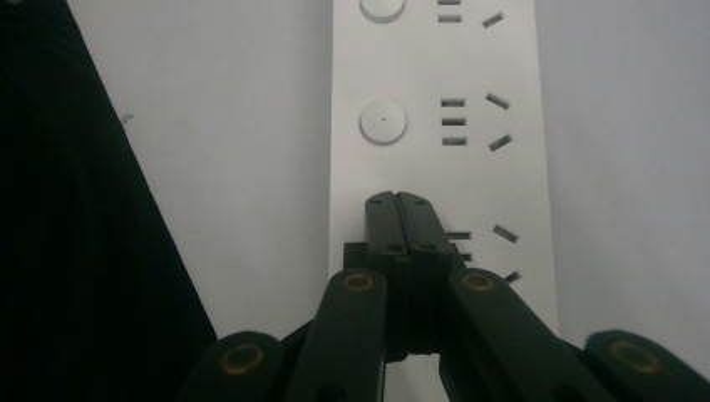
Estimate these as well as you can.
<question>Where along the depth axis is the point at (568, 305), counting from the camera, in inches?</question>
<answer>I'd estimate 5.4 inches.</answer>
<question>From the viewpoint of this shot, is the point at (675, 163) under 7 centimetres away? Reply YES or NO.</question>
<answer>NO</answer>
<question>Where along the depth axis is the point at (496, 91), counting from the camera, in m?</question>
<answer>About 0.115 metres.</answer>
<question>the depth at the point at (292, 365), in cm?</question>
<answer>Roughly 5.8 centimetres from the viewpoint.</answer>
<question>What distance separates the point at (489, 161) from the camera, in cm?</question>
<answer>It's 9.6 centimetres away.</answer>
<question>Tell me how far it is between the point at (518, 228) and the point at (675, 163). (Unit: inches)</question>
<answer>Estimated: 4.1 inches.</answer>
